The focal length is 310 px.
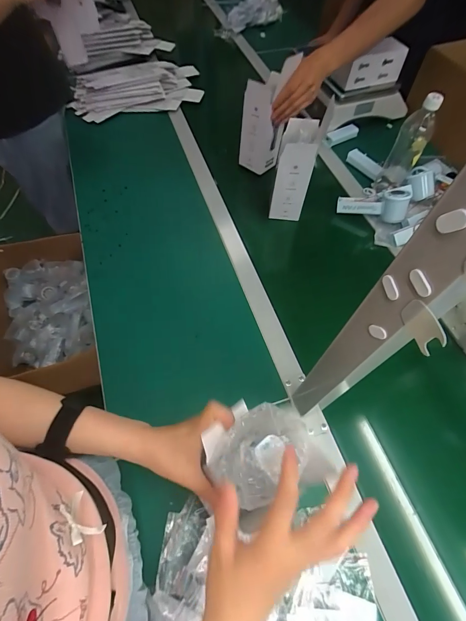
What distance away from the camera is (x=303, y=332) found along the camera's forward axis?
948 mm

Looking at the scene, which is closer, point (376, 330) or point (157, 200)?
point (376, 330)

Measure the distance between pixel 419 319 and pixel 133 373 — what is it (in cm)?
53.8

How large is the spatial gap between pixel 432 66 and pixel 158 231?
3.079 ft

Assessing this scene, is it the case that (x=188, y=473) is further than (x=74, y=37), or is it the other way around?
(x=74, y=37)

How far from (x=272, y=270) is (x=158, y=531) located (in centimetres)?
72.8

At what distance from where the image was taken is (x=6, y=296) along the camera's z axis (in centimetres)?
129.4

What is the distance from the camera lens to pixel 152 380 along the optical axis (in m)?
0.625

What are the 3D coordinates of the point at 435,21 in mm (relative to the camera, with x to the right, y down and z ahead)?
(478, -682, 738)

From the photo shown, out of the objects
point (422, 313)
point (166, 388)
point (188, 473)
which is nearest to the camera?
point (422, 313)

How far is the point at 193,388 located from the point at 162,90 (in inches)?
34.84

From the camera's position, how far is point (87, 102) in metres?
0.890

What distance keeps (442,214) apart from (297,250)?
80.9 cm

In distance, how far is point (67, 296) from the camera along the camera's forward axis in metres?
1.252

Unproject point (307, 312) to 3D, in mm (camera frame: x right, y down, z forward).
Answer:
(223, 5, 938)

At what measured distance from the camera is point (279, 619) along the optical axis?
0.381 metres

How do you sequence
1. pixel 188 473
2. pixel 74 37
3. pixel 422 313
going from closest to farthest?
pixel 422 313 → pixel 188 473 → pixel 74 37

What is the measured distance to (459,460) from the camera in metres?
0.825

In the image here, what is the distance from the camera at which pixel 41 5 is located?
716 mm

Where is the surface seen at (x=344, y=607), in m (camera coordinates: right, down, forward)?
(0.139, 0.371, 0.390)

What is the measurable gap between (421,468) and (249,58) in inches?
55.04

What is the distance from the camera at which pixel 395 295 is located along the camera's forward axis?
21.8 cm

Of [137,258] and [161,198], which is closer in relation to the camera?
[137,258]
